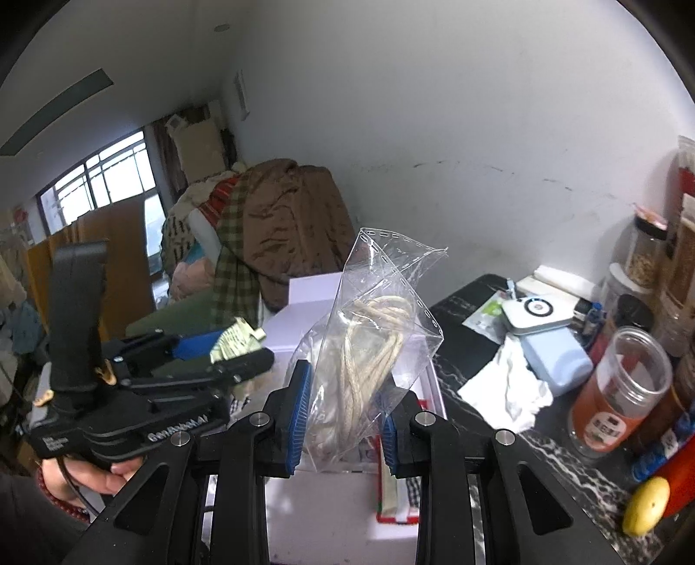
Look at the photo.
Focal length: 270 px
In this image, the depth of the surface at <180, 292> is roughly 0.95m.
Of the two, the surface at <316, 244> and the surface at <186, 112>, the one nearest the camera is the surface at <316, 244>.
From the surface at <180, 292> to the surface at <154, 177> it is 2.65m.
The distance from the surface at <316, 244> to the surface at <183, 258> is 1.44m.
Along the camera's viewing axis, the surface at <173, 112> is 2.10m out.
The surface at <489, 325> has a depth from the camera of 0.34m.
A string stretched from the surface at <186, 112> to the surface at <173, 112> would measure 0.16m.
